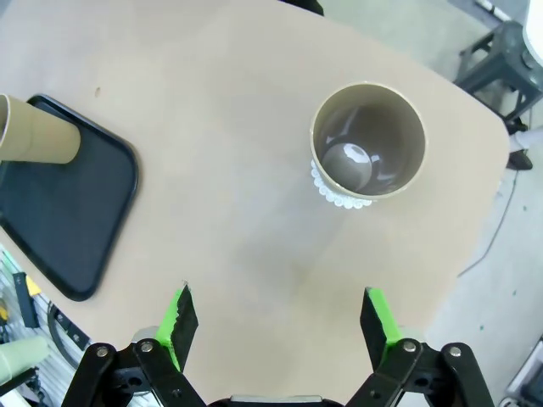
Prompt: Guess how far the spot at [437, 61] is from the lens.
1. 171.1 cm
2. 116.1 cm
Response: 2.

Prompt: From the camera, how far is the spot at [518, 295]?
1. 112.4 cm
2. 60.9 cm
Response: 1.

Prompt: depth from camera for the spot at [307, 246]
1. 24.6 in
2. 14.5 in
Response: 2.

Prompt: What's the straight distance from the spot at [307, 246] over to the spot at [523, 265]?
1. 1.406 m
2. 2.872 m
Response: 1.

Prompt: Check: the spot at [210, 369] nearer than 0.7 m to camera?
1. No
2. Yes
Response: 2.

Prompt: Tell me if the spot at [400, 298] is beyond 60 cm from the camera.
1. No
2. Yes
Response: 1.

